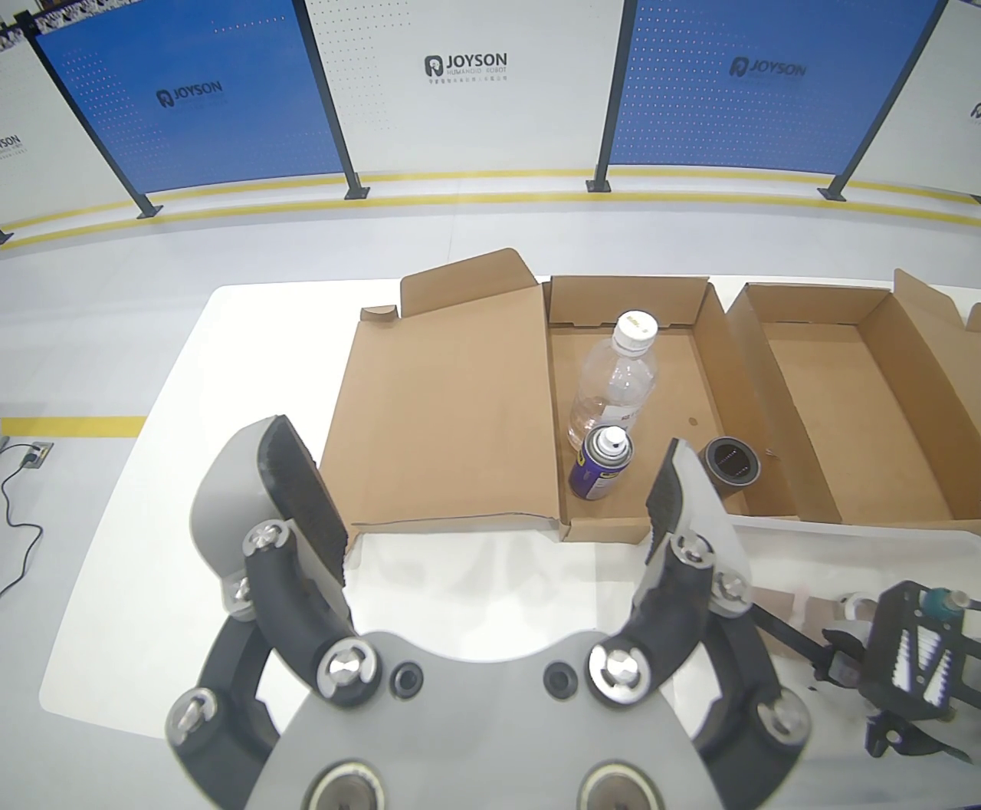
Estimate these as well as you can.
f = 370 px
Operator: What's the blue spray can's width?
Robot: 40 millimeters
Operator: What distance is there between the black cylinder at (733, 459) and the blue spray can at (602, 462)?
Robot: 144 millimeters
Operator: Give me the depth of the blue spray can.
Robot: 316 millimeters
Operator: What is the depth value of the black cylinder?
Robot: 349 millimeters
